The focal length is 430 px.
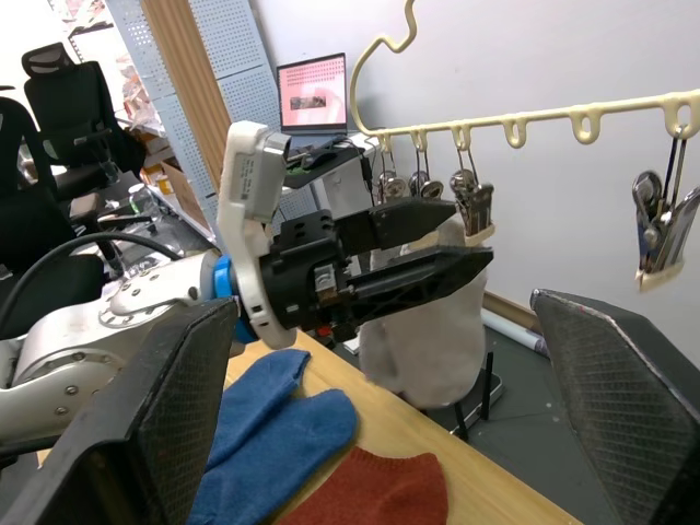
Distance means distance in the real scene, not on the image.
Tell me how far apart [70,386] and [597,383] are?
228 mm

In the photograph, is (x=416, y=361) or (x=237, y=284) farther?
(x=416, y=361)

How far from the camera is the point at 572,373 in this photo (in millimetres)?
88

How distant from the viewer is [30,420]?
0.206m

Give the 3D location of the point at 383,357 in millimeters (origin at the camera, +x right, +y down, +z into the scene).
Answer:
(28, 83, 360)

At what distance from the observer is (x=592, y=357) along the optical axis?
0.081 m

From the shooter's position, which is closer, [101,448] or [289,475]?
[101,448]

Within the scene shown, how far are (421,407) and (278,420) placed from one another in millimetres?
146

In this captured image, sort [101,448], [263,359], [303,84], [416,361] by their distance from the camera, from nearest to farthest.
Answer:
1. [101,448]
2. [416,361]
3. [263,359]
4. [303,84]

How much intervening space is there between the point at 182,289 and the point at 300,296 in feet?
0.206

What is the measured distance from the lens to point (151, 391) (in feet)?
0.209

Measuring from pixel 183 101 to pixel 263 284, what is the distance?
346 millimetres

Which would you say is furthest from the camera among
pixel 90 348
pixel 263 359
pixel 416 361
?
pixel 263 359

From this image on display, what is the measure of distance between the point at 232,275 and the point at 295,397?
0.858 ft

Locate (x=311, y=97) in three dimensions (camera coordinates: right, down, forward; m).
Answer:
(-0.139, -0.566, 1.495)

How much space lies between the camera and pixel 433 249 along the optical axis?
216 mm

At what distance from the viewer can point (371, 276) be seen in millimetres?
218

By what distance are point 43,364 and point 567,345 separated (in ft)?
0.748

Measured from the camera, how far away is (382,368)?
14.51 inches

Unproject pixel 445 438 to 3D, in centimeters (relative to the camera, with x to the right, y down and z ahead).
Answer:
(8.6, 16.2, 38.4)

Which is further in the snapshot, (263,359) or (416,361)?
(263,359)

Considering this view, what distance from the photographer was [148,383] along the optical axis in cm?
6.5

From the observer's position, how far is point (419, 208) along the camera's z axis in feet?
0.850
